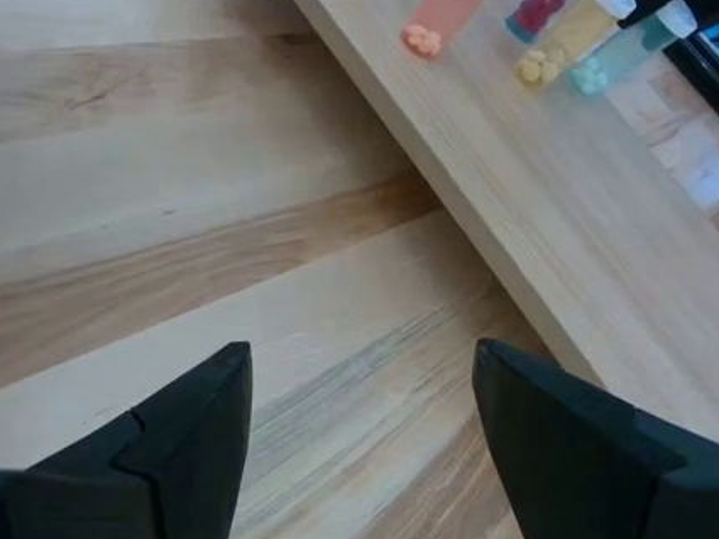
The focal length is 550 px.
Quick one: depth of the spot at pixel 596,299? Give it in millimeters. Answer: 255 mm
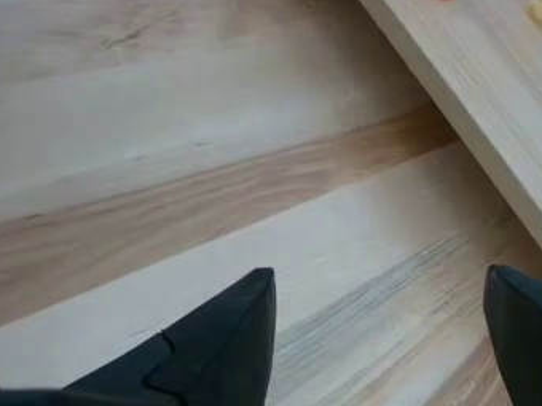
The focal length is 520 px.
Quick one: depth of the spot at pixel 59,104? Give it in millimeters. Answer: 214 mm
